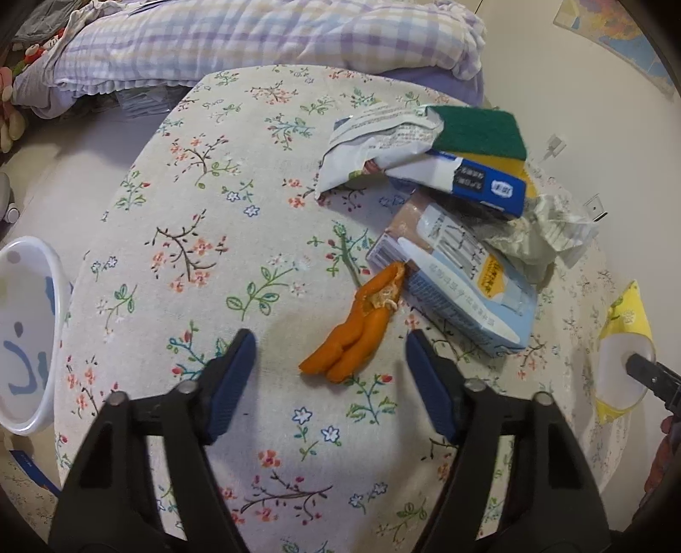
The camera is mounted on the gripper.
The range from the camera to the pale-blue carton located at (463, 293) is 0.132 metres.
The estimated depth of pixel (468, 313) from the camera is 0.131 metres.
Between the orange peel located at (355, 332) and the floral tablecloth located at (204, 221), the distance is 0.114 metres.
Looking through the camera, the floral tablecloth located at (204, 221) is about 0.152 metres away.
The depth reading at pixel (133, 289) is 0.124 metres.
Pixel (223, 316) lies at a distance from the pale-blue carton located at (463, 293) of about 0.131 metres.
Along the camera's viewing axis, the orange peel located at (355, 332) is 0.125 metres out.
